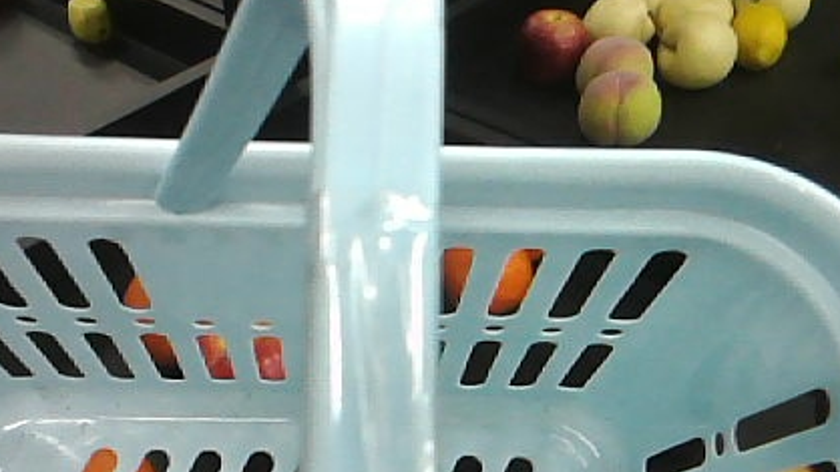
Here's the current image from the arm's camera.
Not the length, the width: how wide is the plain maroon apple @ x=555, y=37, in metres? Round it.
About 0.08 metres.
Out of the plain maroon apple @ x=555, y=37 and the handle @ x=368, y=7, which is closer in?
The handle.
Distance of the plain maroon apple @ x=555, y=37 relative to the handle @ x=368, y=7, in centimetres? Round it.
About 108 centimetres.
